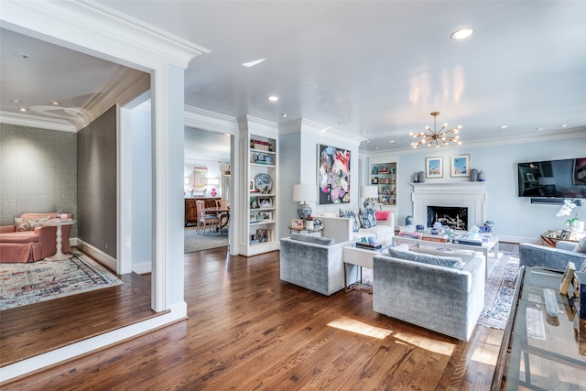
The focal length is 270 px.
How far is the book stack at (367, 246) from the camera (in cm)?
337.1
